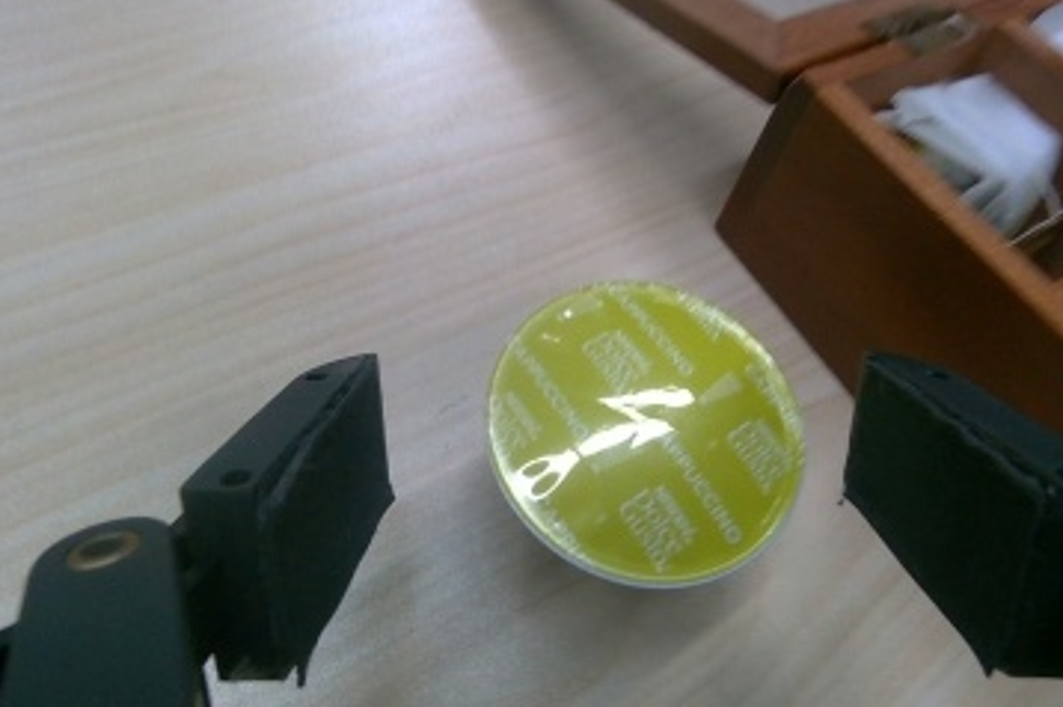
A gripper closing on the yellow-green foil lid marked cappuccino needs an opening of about 5 centimeters.
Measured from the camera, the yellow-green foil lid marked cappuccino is 10 centimeters away.
